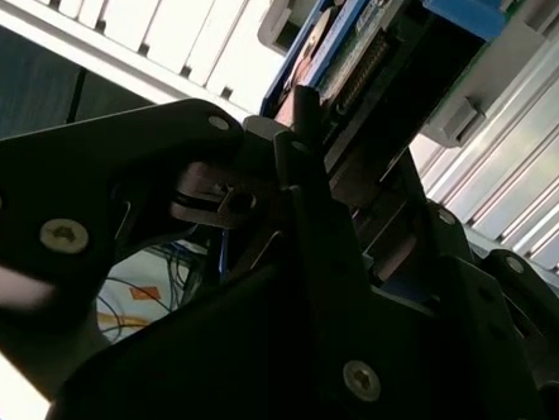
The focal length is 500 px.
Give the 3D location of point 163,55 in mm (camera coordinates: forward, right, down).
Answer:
(432, -100, -135)

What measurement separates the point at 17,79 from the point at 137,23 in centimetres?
111.9

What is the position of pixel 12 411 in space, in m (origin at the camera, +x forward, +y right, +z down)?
(0.072, -0.037, 0.028)

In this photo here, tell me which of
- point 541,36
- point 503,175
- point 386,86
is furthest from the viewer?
point 503,175

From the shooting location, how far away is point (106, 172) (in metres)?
0.087

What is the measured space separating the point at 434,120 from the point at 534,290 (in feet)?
1.123

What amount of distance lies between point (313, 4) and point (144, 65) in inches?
6.21

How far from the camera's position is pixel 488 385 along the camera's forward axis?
2.95 inches

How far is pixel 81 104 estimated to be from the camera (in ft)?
4.521

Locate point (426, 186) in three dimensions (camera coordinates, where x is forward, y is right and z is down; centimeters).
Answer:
(48.4, 14.5, -2.3)

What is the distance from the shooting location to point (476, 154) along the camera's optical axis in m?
0.460

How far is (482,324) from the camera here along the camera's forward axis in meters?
0.086

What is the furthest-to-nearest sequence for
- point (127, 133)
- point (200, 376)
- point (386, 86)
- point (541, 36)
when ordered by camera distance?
point (541, 36)
point (386, 86)
point (127, 133)
point (200, 376)

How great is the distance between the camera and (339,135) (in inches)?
5.19

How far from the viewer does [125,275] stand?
1.547m

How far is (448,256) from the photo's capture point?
4.08 inches

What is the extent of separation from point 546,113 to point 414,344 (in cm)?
42.3

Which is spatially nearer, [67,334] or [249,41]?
[67,334]

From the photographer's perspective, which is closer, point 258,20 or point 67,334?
point 67,334

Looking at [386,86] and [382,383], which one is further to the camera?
[386,86]

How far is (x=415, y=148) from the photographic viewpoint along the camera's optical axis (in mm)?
461

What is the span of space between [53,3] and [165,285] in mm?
1208

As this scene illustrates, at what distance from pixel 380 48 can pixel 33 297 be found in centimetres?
9.7
